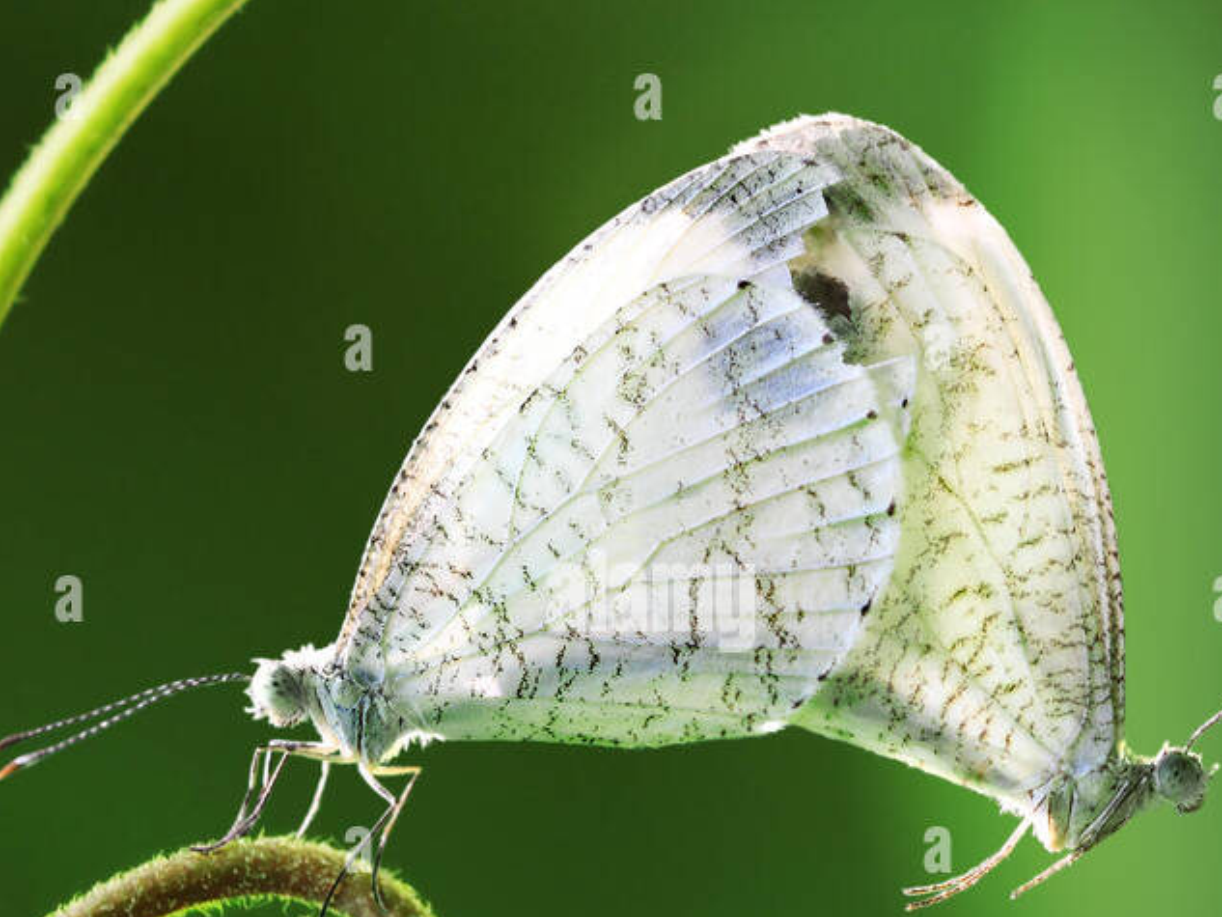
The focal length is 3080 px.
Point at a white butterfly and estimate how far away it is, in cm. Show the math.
Position in the image: (612, 506)
Edges: (219, 844), (871, 282)
Apparent size = √((871 - 219)² + (844 - 282)²) = 861 px
Actual size ≈ 2.7 cm
Depth = focal length × actual size / apparent size = 3080 × 2.7 / 861 = 9.7 cm
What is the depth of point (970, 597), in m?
0.098
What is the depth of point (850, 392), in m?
0.097
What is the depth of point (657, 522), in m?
0.097
